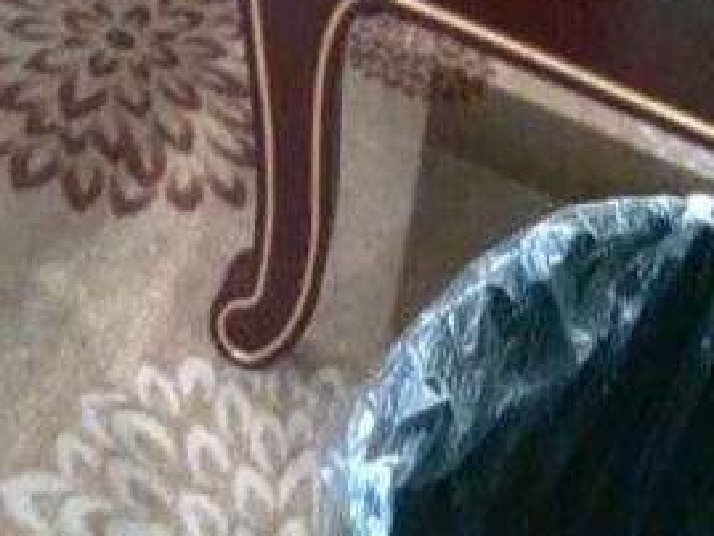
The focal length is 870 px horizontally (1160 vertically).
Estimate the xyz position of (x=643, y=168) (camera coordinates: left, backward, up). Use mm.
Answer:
(-430, -1330, 113)

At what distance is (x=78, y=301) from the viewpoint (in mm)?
827

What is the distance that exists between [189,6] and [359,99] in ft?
0.881

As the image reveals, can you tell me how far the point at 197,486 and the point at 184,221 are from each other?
28.3 centimetres

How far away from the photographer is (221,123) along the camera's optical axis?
1080 mm

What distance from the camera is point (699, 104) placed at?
65.4cm

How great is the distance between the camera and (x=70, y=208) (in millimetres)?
903

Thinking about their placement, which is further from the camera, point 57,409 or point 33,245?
point 33,245

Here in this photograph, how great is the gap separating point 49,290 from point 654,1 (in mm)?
569

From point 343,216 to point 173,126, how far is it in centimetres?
22.7

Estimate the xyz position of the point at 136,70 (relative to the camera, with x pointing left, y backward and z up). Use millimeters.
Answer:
(285, -1101, 192)

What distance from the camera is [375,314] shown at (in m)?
0.939

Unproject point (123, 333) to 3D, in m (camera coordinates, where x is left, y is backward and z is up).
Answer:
(0.226, -0.817, -0.046)

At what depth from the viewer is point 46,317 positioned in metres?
0.802

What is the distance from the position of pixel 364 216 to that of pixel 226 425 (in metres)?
0.329

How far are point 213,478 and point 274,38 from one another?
11.28 inches

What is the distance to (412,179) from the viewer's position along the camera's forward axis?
113.0 cm

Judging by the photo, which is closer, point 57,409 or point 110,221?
point 57,409

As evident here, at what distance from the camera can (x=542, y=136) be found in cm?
130.0

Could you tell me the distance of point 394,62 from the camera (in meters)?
1.312
